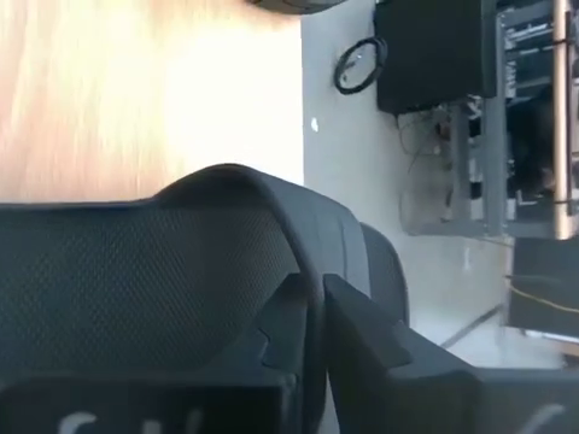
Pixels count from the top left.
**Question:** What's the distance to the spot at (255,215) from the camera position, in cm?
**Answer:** Roughly 13.9 cm.

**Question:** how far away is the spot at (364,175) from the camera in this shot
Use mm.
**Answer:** Roughly 2091 mm.

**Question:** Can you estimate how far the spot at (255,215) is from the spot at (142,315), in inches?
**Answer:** Roughly 1.9 in.

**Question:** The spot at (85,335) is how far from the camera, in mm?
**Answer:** Roughly 110 mm.

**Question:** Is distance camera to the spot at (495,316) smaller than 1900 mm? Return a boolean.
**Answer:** False

